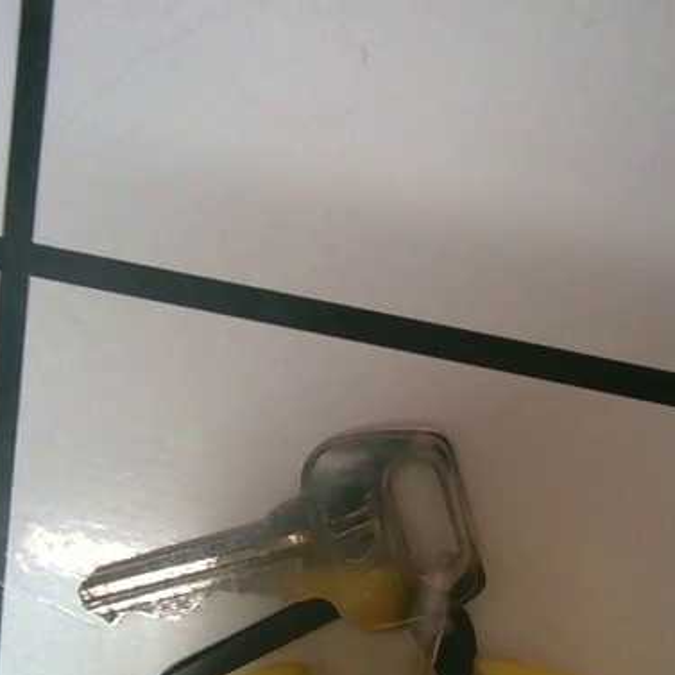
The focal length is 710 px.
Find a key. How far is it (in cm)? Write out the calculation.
Position in the image: (335, 541)
Opposite edges: (79, 594), (467, 507)
Size in pixels = √((467 - 79)² + (594 - 507)²) = 398 px
Physical size ≈ 5.3 cm
Distance from the camera = focal length × physical size / size in pixels = 710 × 5.3 / 398 = 9.5 cm
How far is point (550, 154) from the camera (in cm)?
7.9
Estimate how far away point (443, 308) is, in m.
0.08
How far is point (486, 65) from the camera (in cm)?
7.7
